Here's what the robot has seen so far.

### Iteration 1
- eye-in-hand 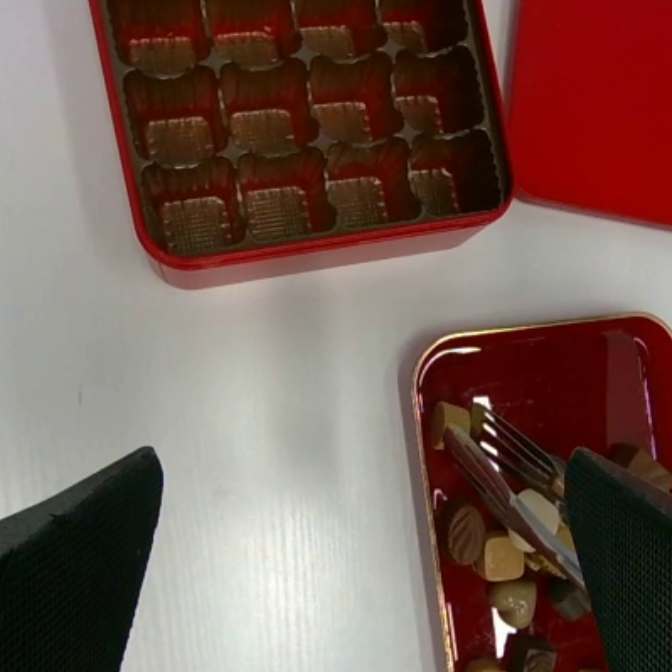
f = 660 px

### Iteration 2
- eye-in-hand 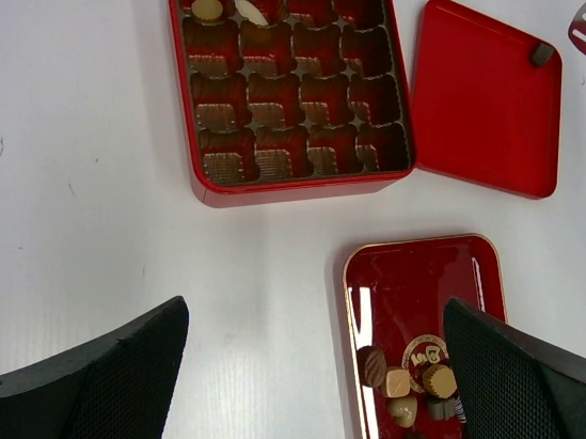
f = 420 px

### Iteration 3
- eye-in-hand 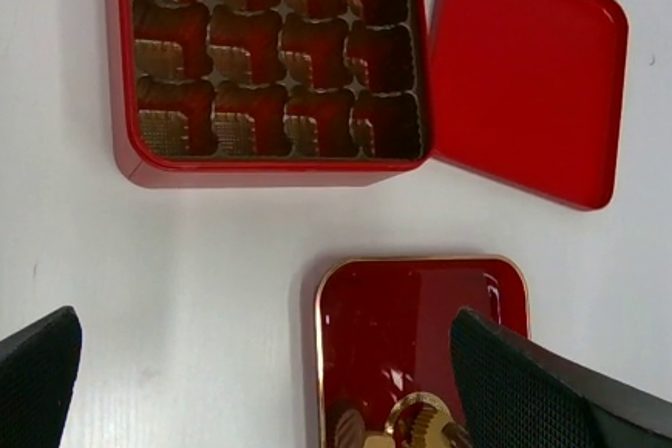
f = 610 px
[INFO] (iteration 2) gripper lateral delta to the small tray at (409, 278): 0.09 metres right
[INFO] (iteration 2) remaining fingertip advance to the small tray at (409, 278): 0.16 metres
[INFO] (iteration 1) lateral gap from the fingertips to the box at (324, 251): 0.02 metres left
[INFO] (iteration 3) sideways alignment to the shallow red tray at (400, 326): 0.09 metres right
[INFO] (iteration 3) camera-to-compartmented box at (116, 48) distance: 0.32 metres
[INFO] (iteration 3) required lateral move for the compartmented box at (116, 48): Left
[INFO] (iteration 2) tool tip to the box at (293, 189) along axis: 0.17 metres
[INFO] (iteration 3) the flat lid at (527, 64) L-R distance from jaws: 0.20 metres right
